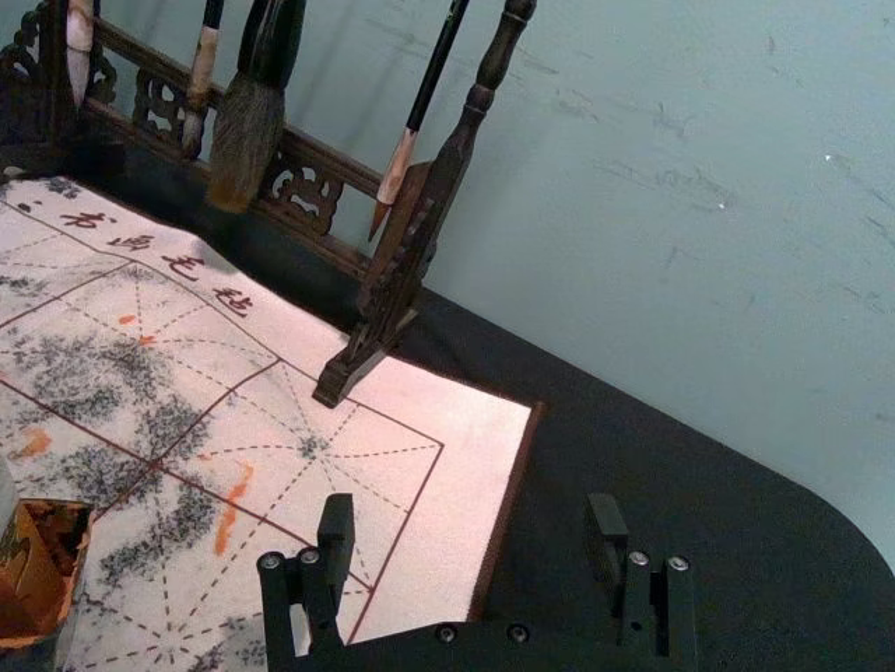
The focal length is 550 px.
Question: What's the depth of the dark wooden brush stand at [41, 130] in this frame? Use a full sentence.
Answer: The picture puts the dark wooden brush stand at [41, 130] at a depth of 33.3 cm.

